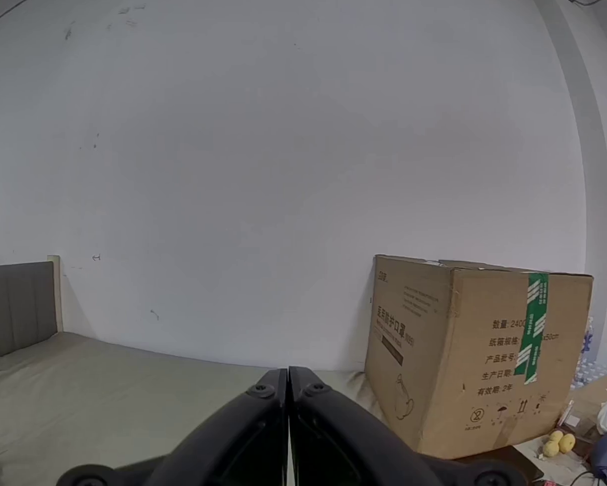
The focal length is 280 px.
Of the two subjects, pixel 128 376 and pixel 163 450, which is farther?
pixel 128 376

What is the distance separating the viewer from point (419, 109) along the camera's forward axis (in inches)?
44.46

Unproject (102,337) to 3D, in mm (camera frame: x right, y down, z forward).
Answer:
(-970, 455, 1097)

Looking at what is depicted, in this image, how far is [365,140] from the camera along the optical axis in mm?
1126

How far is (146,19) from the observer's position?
1104mm

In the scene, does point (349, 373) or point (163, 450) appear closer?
point (163, 450)

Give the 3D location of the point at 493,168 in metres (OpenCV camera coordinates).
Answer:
(0.910, -0.360, 1.138)

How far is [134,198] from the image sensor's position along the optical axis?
3.631ft

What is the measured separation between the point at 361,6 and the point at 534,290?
1484 millimetres

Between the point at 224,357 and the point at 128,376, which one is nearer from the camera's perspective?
the point at 128,376

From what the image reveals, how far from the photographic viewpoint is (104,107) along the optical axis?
1099mm

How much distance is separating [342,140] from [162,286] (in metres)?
0.98

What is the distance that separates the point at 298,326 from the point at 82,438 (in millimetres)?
871

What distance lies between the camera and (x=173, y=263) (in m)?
1.11

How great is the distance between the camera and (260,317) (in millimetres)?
1119

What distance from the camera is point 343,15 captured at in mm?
1120

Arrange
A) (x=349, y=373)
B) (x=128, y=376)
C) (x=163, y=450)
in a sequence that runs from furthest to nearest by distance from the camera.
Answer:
1. (x=349, y=373)
2. (x=128, y=376)
3. (x=163, y=450)

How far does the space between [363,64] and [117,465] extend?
64.78 inches

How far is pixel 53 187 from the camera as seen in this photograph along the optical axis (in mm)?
1083

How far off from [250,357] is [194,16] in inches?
67.78

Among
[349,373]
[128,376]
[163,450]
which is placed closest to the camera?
[163,450]

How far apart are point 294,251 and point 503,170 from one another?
1.09 m

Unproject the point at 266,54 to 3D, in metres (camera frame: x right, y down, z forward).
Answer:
(-0.162, -0.875, 1.119)
